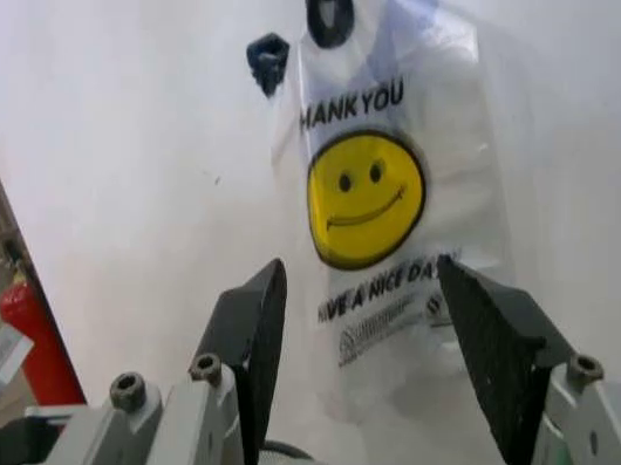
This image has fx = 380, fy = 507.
Would you say the yellow smiley is wider than 7.3cm? (yes/no)

yes

Determine the distance from the bag near (x=386, y=157) to the yellow smiley near (x=367, y=185). Round it.

3cm

the depth at the yellow smiley? Round it.

44cm

